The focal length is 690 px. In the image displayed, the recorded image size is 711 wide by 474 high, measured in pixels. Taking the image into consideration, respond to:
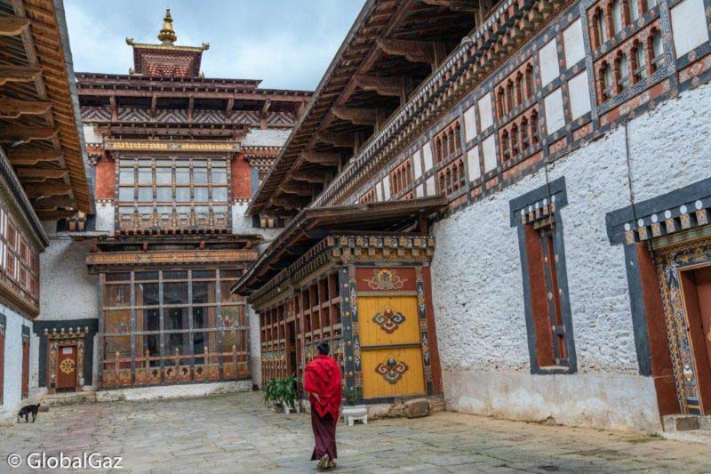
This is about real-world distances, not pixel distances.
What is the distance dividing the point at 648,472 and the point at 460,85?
21.7 ft

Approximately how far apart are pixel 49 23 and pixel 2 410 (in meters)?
8.29

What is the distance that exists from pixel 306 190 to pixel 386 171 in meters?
6.90

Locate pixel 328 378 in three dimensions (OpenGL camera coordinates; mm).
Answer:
(-257, -1340, -6555)

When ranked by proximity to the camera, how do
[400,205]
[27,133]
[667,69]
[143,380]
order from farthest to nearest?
[143,380], [27,133], [400,205], [667,69]

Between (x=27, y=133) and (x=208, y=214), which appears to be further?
(x=208, y=214)

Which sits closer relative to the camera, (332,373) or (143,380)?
(332,373)

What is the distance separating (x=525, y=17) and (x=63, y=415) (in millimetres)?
13369

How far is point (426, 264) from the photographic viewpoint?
11070 mm

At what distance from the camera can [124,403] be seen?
63.8ft

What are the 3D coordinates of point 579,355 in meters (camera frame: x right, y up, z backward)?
(2.51, -1.32, -7.71)

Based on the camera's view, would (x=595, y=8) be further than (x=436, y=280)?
No

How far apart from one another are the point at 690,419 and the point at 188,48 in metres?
25.2

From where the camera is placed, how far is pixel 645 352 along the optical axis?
6.76 m

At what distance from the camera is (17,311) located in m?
17.2

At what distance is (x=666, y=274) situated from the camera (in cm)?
687

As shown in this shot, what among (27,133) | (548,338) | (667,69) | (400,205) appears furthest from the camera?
(27,133)

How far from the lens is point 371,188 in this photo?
47.3 ft

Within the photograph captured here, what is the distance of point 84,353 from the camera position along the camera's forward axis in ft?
69.4

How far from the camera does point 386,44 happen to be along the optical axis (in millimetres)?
11336

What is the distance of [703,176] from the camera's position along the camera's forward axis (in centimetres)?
614

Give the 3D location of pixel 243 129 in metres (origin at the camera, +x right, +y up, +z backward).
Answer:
(-3.88, 3.74, -24.05)

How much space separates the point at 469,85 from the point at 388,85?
2944mm
